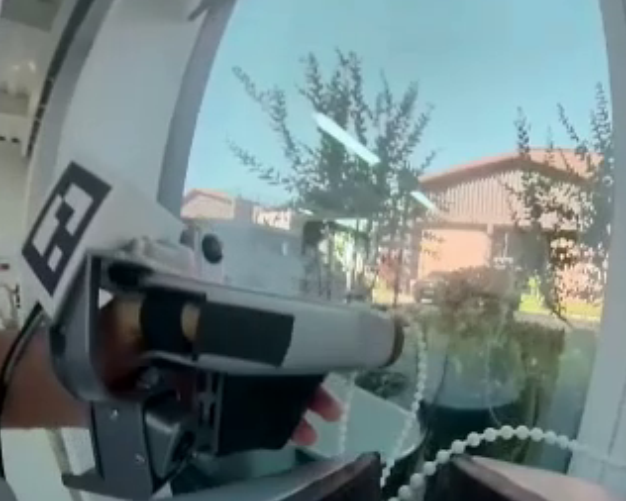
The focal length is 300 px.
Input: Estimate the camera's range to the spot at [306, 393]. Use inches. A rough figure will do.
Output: 6 inches.
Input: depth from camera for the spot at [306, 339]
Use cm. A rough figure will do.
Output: 11 centimetres.
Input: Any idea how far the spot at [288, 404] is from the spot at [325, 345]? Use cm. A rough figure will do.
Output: 6 centimetres.
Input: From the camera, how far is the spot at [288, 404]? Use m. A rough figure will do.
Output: 0.15 metres.
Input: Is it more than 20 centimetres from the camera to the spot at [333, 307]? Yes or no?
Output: No.
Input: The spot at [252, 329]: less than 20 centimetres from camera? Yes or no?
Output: Yes.
